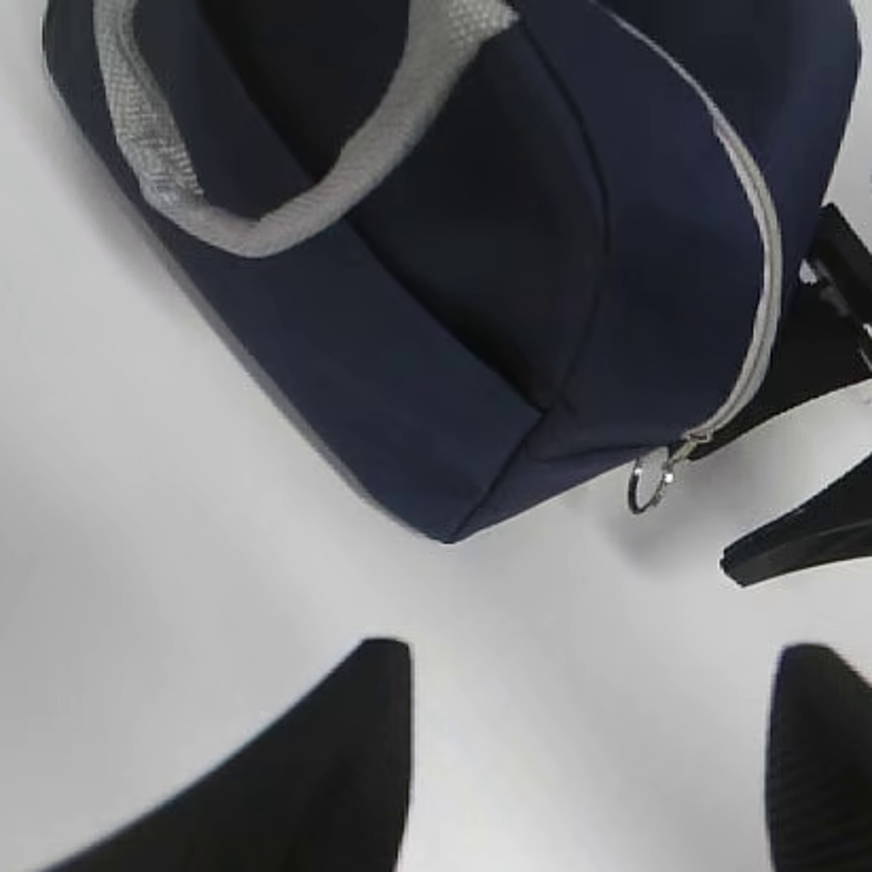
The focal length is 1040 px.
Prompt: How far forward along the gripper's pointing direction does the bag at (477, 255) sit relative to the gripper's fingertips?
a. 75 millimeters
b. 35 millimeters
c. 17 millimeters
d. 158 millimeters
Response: d

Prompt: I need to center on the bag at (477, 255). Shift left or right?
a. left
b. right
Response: a

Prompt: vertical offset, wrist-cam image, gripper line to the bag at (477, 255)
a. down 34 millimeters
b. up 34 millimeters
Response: b

